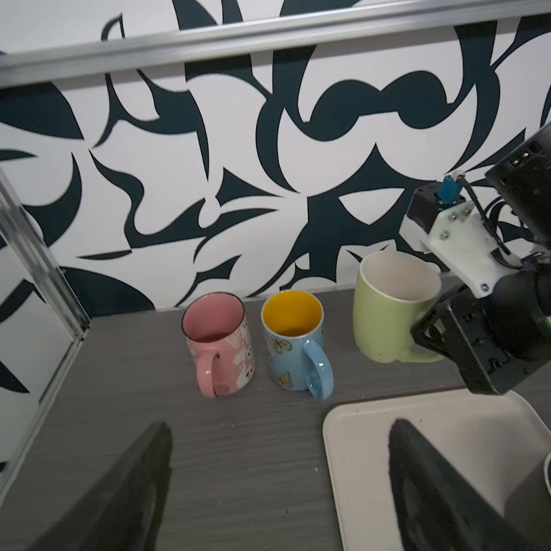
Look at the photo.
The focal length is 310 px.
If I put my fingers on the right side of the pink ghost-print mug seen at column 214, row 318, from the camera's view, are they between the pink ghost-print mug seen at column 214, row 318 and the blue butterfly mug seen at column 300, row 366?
yes
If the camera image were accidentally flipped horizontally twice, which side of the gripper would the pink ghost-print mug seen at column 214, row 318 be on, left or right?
left
